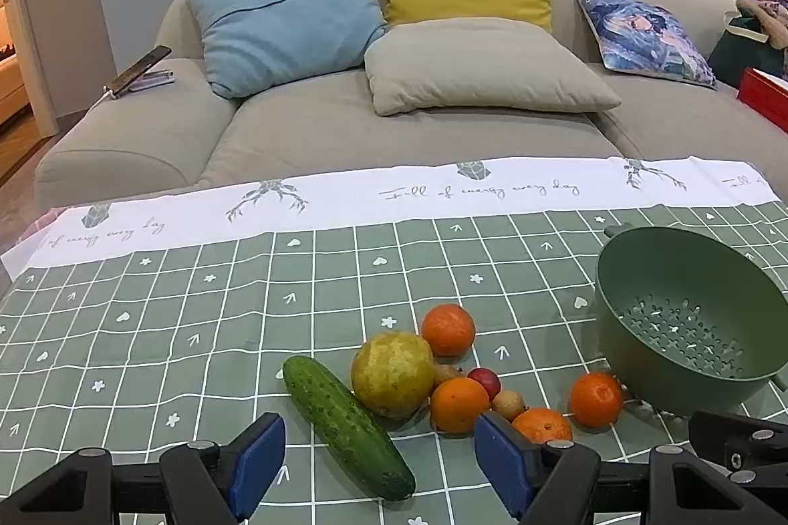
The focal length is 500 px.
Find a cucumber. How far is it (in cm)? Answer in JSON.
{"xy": [363, 447], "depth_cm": 33.1}
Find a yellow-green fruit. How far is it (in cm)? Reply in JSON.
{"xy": [393, 371], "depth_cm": 35.4}
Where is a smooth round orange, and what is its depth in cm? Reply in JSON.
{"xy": [456, 405], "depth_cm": 35.3}
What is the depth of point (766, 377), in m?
0.284
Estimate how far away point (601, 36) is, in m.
1.040
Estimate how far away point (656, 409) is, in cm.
36.8
